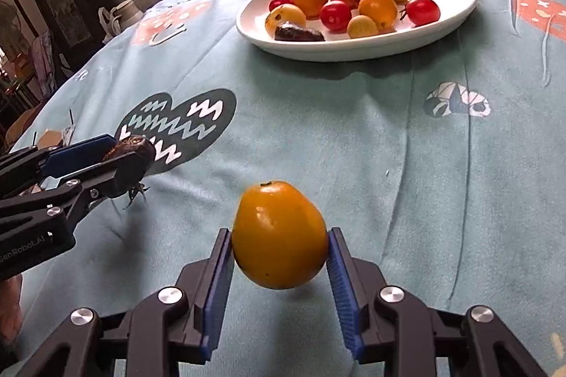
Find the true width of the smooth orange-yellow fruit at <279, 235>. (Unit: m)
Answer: Probably around 0.035 m.
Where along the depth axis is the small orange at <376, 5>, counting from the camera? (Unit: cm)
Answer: About 23.5 cm.
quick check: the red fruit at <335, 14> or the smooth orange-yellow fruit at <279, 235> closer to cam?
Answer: The smooth orange-yellow fruit is in front.
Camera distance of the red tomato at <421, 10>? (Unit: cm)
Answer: 22.4 cm.
